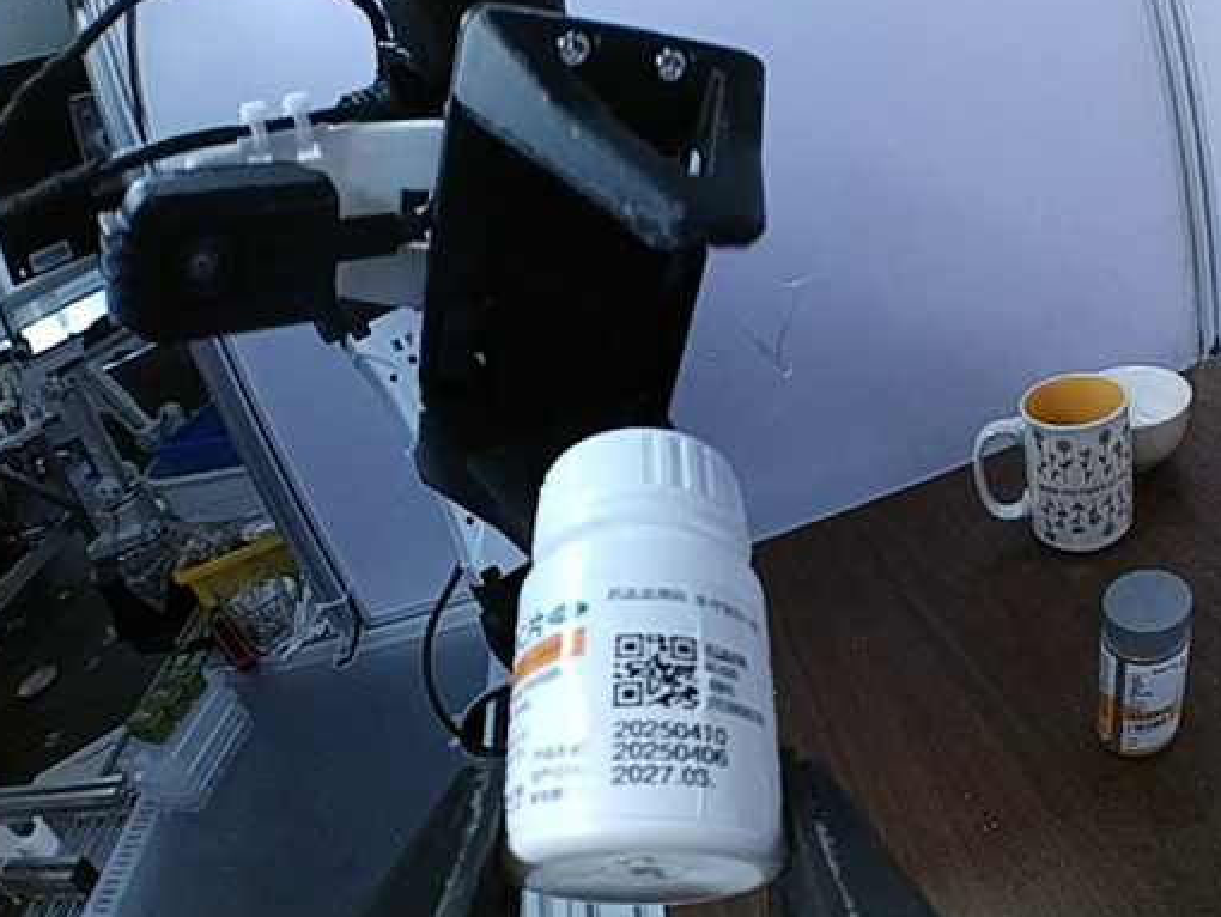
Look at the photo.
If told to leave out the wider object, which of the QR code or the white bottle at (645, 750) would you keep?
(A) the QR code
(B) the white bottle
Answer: A
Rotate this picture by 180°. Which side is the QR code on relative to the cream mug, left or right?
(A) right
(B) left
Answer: A
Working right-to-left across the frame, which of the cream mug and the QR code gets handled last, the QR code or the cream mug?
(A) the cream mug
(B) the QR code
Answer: B
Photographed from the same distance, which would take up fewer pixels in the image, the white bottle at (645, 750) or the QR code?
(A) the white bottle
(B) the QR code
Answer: B
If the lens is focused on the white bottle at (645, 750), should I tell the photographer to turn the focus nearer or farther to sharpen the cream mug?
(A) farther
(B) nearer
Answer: A
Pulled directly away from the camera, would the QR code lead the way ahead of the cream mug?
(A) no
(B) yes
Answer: A
